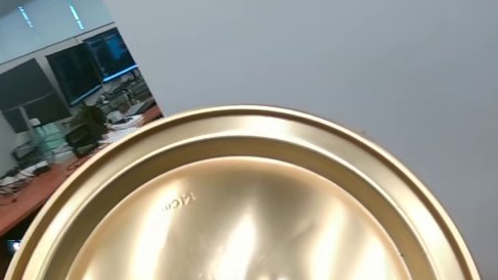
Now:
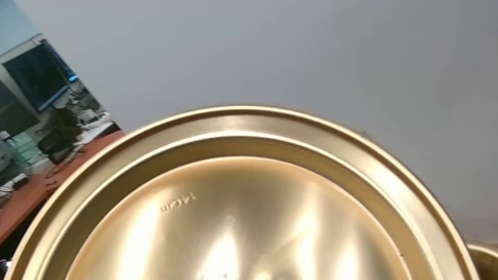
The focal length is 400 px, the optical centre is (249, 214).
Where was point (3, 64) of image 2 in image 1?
[46, 57]
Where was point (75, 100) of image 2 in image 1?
[105, 100]
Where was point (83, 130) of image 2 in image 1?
[109, 130]
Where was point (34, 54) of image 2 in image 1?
[75, 51]
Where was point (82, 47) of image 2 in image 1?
[164, 71]
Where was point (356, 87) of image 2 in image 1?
[391, 144]
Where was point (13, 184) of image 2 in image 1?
[34, 170]
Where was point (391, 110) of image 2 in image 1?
[417, 168]
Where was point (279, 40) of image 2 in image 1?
[335, 96]
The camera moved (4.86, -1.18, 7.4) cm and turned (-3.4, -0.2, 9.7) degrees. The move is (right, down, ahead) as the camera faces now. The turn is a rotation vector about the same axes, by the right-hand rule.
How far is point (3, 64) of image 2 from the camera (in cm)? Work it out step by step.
In image 1: (46, 57)
Lens distortion: small
Corrected for the turn = (46, 57) rotated by (3.4, 0.2, -9.7) degrees = (17, 67)
Parallax in x = 17 - 3 = 14 px
Pixels from centre = 17 - 249 = -232 px
Depth = (focal length * move right - pixels from centre * move ahead) / parallax = (400 * 4.86 - (-232) * 7.4) / 14 = (1944 - (-1716.8)) / 14 = 3660.8 / 14 = 261.5 cm
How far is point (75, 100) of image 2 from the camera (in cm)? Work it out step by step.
In image 1: (105, 100)
Lens distortion: small
Corrected for the turn = (105, 100) rotated by (3.4, 0.2, -9.7) degrees = (85, 101)
Parallax in x = 85 - 75 = 10 px
Pixels from centre = 85 - 249 = -164 px
Depth = (focal length * move right - pixels from centre * move ahead) / parallax = (400 * 4.86 - (-164) * 7.4) / 10 = (1944 - (-1213.6)) / 10 = 3157.6 / 10 = 315.8 cm
